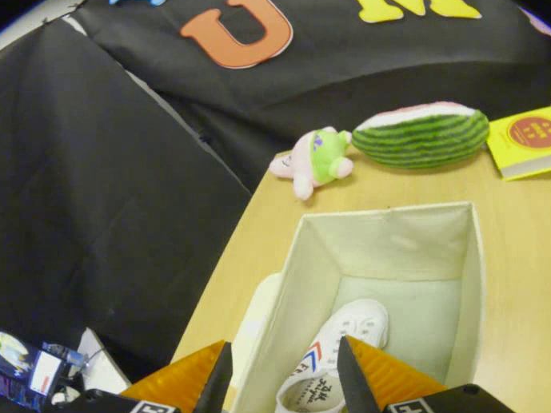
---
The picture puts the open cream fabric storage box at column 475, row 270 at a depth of 174 millimetres.
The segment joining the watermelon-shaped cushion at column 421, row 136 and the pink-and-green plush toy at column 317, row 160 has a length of 227 millimetres.
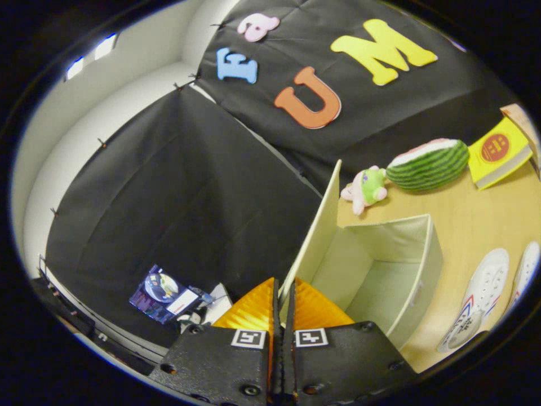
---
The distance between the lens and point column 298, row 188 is 1038 millimetres.
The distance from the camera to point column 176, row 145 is 876 millimetres.
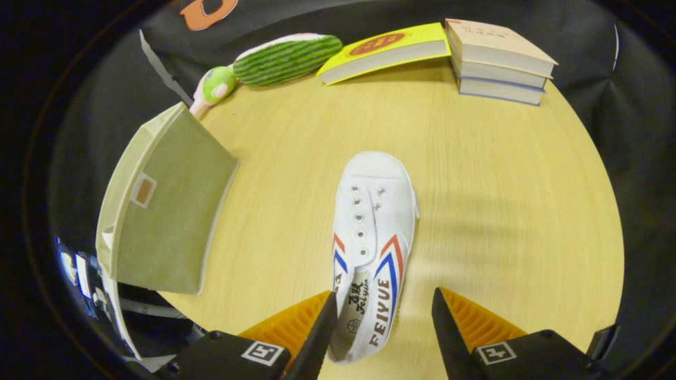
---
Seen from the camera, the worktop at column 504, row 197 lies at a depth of 203 millimetres.
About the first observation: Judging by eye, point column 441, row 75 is 478 millimetres from the camera.
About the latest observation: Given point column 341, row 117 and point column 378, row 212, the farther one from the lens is point column 341, row 117.
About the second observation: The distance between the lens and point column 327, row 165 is 878 millimetres.
